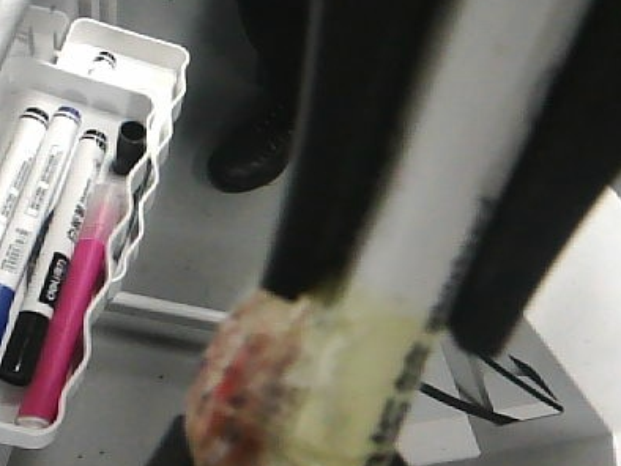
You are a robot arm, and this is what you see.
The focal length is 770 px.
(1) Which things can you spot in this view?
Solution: Markers, a white basket, gripper fingers, a dark shoe
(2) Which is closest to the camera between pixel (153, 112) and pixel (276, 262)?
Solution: pixel (276, 262)
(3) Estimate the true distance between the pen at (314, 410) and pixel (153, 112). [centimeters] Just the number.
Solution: 37.8
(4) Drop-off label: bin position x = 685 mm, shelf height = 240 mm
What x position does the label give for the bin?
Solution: The label gives the bin's x position as 685 mm.
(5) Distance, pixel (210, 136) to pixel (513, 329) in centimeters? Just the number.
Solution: 129.5
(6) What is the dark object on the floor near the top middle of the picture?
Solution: A dark shoe
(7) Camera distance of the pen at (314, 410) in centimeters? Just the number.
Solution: 8.0
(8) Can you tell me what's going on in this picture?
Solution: A gripper with black fingers is close to the camera, holding something pale and blurry, with a white basket of markers to the left and a dark shoe on the floor behind.
